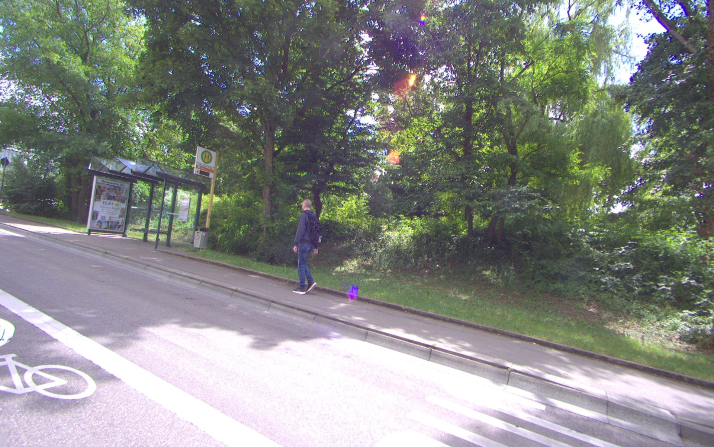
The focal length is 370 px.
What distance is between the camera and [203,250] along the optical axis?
1235cm

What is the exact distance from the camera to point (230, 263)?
34.2ft

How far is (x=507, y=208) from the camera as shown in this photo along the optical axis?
396 inches

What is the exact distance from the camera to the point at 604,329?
7.85 meters

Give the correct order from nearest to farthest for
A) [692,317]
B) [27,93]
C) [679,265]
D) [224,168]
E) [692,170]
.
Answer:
[692,170] → [692,317] → [679,265] → [27,93] → [224,168]

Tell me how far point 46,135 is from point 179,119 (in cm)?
729

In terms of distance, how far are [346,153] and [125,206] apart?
9.34 meters

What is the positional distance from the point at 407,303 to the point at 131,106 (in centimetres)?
1005

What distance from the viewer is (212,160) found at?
1273 centimetres

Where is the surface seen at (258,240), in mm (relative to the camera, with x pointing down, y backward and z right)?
(290, -14845, -4038)

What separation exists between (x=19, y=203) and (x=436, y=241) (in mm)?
24686

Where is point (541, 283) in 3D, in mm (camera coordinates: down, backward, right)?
(1449, -11001, 5470)

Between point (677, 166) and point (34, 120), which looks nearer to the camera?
point (677, 166)

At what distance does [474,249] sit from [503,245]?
102 centimetres

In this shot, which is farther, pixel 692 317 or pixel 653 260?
pixel 653 260

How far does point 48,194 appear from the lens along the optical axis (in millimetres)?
21634

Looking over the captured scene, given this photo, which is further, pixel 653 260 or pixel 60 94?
pixel 60 94

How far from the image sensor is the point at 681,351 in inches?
268

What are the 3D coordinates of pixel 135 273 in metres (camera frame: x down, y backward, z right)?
(0.87, -8.32, -5.07)

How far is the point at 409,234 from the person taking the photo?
635 inches

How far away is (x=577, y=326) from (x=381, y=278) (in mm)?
5786

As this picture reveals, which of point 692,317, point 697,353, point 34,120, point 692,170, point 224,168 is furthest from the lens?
point 224,168

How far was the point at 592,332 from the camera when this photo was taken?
7268 millimetres
